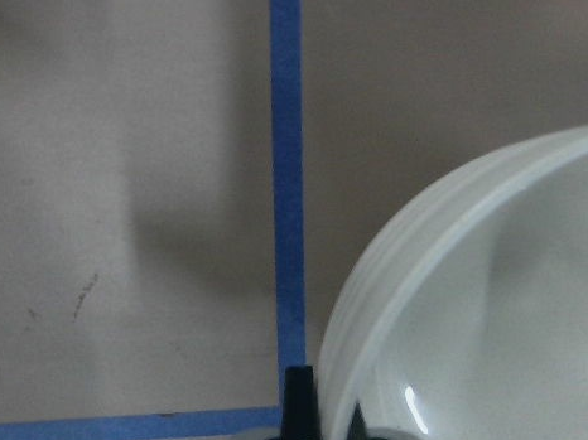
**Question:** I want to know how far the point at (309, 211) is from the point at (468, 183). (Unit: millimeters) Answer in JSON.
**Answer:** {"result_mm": 69}

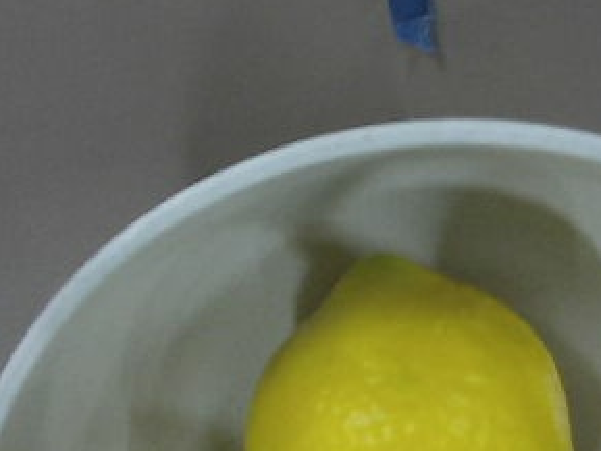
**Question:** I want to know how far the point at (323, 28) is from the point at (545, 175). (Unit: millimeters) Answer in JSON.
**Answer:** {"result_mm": 53}

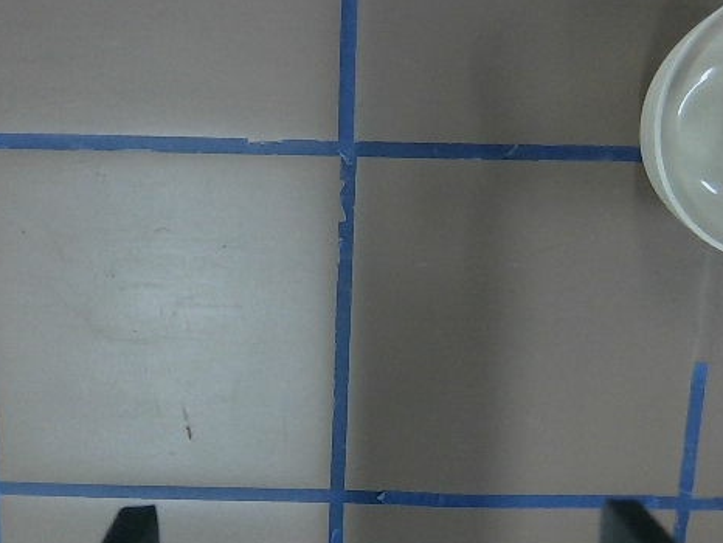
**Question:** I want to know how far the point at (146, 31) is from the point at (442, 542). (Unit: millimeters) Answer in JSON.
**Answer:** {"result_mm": 394}

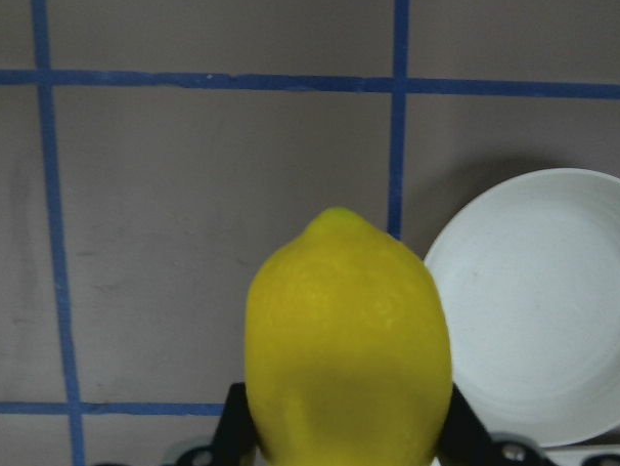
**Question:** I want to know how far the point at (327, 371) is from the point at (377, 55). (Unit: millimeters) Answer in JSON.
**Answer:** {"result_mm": 249}

